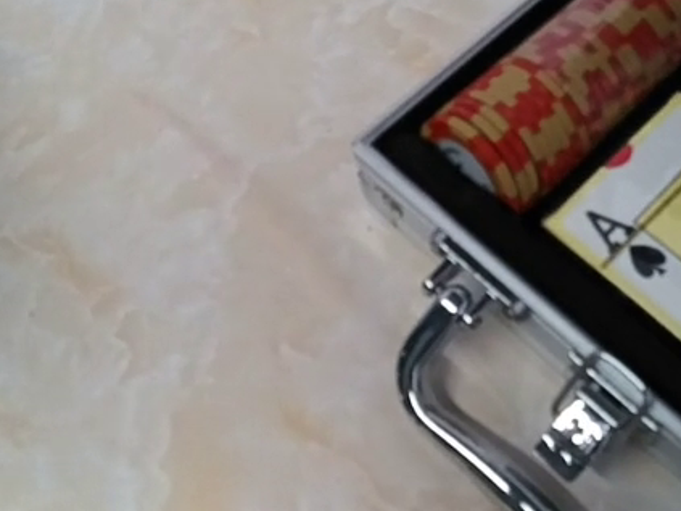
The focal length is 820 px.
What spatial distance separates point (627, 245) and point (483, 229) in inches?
1.57

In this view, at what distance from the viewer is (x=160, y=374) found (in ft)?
0.83

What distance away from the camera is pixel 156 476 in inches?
9.39

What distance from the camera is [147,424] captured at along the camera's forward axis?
0.809 ft

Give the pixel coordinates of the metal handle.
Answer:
[522,473]

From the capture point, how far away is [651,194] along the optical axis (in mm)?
224

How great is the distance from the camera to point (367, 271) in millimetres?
257

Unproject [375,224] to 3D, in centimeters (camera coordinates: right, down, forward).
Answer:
(1.1, -1.0, 26.4)

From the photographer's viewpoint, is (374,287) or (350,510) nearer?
(350,510)

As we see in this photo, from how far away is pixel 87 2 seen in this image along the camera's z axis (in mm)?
334

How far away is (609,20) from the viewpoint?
0.756 feet

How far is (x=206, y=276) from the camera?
0.27 metres

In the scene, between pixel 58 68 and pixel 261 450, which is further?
pixel 58 68

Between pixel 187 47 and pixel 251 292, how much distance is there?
0.363ft

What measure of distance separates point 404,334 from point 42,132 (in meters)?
0.16

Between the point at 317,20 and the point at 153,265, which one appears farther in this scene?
the point at 317,20

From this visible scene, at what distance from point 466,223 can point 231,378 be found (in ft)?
0.28

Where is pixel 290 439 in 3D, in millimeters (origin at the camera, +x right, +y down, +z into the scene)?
(-15, 54, 237)
